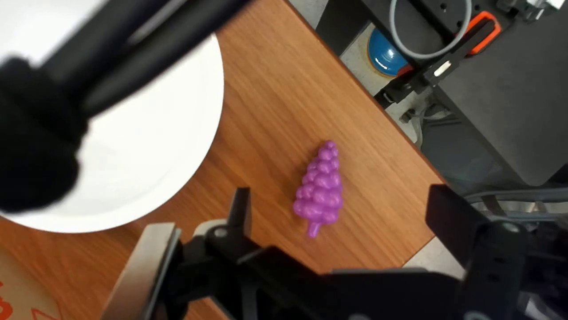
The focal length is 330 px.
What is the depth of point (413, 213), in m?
0.31
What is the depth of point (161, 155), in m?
0.28
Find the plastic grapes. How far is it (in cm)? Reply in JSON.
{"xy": [321, 191], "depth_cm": 27.7}
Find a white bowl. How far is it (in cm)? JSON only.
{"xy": [151, 155], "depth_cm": 28.2}
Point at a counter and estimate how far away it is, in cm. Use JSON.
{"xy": [270, 102], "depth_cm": 30.1}
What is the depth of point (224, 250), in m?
0.10
